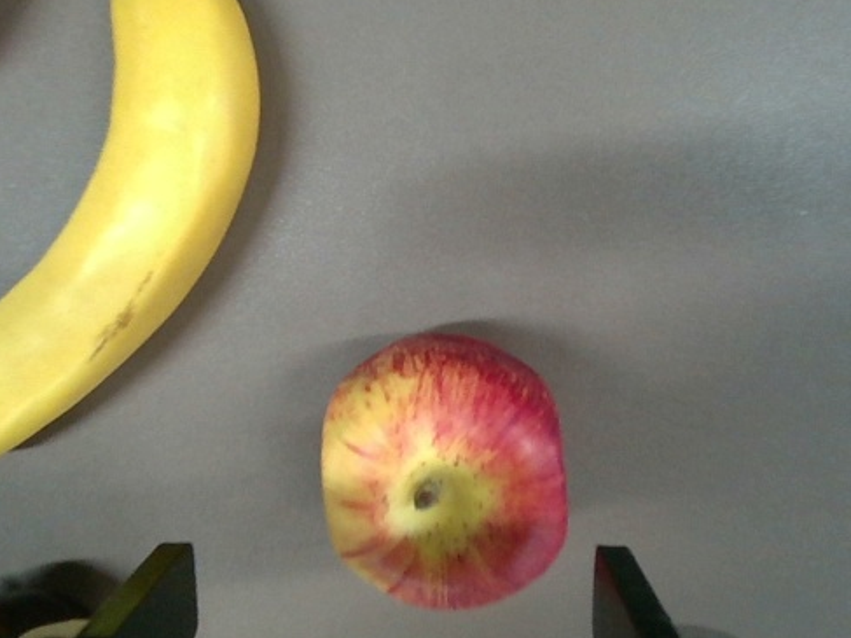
From the camera's view, to sweep the banana at <100, 233> away from the gripper, do you sweep to the left? yes
To slide the apple at <444, 469> toward the banana at <100, 233>, which way should I push it, left or right, from the camera's view? left
Measuring in pixels up from the bottom edge of the photo, is the banana at <100, 233> at a greater height than the apple at <444, 469>? yes
